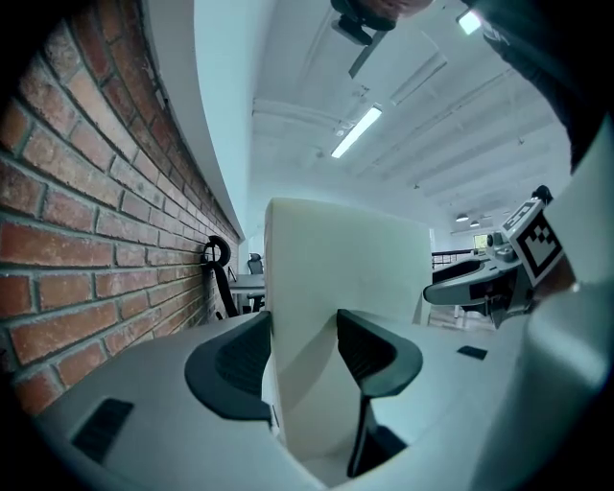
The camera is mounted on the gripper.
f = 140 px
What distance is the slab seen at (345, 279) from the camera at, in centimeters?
10.6 centimeters, roughly.
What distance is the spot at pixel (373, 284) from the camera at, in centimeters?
11.2 centimeters, roughly.
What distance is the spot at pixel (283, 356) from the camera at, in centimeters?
9.3 centimeters, roughly.
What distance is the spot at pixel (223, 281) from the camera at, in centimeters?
58.5 centimeters, roughly.
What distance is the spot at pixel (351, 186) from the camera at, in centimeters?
361.1 centimeters, roughly.
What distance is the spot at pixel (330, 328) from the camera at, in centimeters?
9.8 centimeters, roughly.
